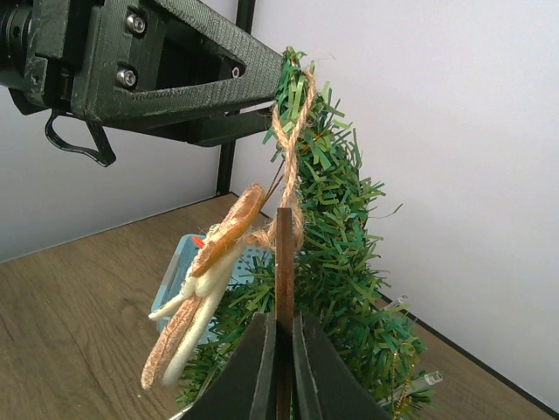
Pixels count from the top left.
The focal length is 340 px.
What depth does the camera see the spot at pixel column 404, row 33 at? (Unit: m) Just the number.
0.604
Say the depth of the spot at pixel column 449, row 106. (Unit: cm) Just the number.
58.8
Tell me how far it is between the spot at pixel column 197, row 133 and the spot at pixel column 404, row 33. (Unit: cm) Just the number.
56.2
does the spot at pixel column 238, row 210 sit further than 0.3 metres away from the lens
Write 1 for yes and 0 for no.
0
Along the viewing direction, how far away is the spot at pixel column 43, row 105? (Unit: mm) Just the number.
141
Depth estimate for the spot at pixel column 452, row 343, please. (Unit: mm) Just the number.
685
